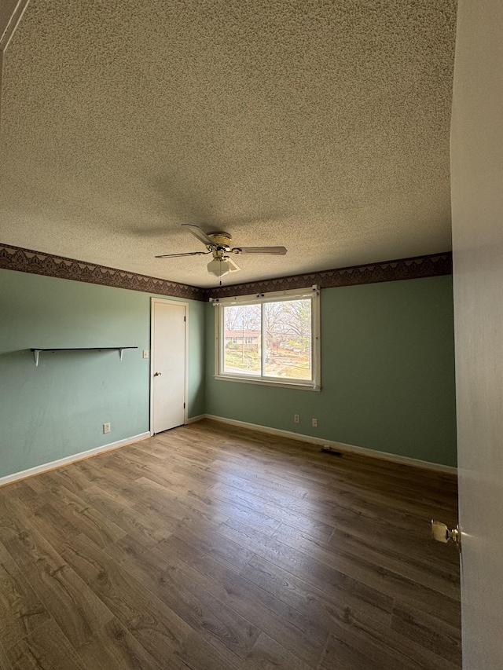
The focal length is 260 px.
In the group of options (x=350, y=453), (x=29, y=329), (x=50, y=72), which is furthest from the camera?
(x=350, y=453)

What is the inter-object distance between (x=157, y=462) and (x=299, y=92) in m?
3.49

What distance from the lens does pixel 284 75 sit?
0.93 m

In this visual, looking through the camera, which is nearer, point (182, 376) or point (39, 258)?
point (39, 258)

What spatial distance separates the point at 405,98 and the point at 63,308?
356 cm

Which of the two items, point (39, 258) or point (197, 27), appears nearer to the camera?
point (197, 27)

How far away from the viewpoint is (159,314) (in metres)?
4.11

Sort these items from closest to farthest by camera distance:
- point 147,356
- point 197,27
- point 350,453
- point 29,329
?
point 197,27
point 29,329
point 350,453
point 147,356

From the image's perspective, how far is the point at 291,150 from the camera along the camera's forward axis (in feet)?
4.26

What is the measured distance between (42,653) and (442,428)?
3519mm

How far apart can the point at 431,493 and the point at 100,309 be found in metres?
4.22

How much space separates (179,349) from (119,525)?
2696 mm

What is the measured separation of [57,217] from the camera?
2.04 metres

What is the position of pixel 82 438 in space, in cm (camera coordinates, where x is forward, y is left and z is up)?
(323, 209, -128)

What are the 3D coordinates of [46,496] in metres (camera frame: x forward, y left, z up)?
(2.43, 1.90, -1.50)

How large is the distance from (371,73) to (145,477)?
3.42 metres

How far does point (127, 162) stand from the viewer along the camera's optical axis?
1.40 metres

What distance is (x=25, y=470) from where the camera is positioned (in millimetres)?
2773

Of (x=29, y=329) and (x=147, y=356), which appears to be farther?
(x=147, y=356)

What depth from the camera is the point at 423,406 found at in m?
2.96

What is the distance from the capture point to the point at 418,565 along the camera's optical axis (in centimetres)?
171

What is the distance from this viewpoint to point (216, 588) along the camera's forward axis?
1548 mm

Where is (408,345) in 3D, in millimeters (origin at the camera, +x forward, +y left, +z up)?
(3062, -1833, -129)
